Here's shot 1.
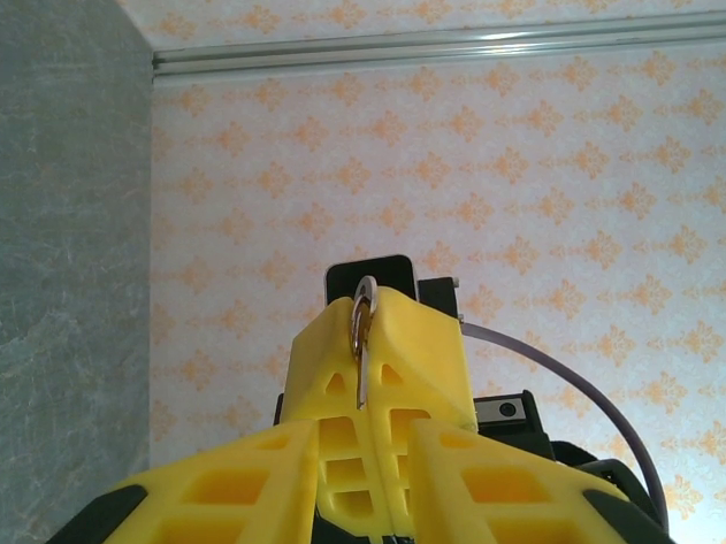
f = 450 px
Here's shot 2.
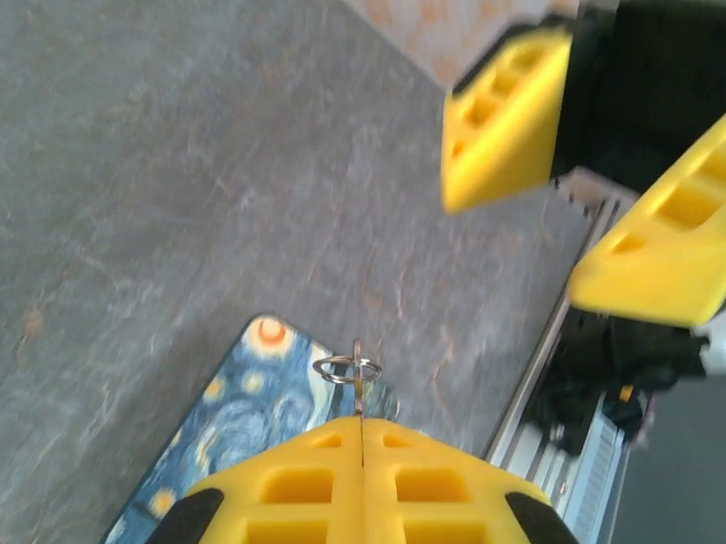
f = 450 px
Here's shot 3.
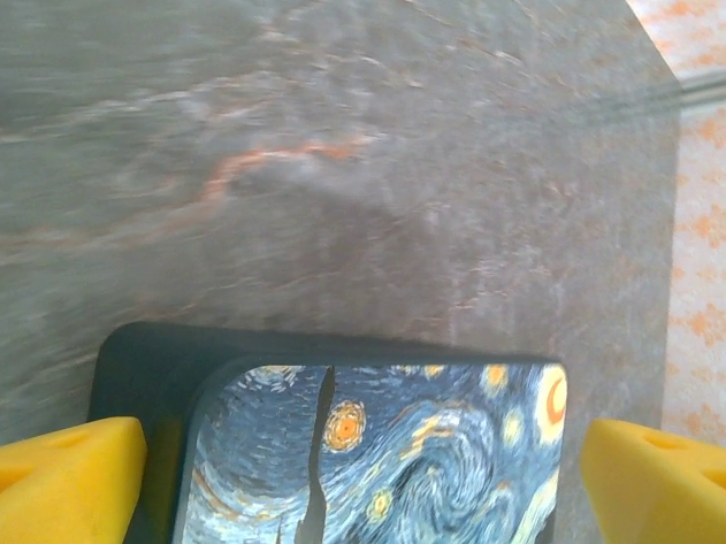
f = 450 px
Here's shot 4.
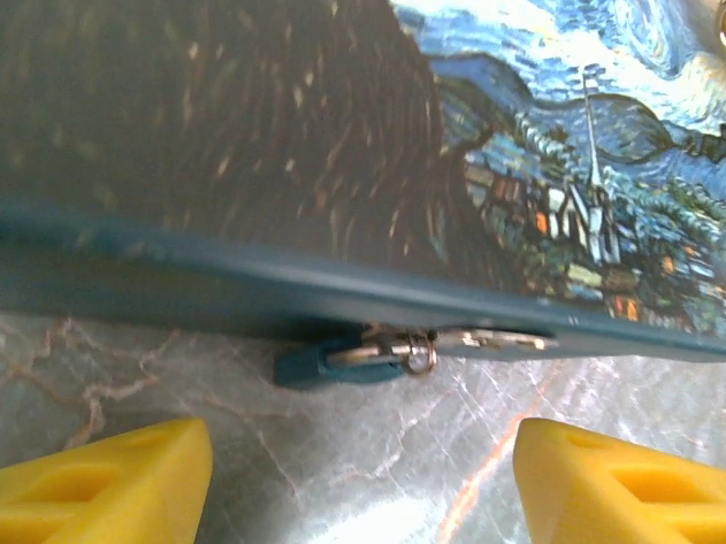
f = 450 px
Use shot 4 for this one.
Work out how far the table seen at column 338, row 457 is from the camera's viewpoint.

4.8 inches.

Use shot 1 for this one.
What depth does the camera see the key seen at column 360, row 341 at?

3.9 inches.

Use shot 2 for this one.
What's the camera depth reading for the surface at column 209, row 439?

10.9 inches.

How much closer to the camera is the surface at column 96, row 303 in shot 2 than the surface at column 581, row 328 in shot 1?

12.7 inches.

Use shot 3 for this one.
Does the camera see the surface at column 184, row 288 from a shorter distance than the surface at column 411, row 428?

No.

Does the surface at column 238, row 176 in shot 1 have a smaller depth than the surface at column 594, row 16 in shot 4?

No.

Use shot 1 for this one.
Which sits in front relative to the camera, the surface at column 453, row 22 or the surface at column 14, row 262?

The surface at column 14, row 262.

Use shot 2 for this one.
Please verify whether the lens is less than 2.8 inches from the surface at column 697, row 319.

No.

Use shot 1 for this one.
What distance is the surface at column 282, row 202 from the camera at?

27.6 inches.

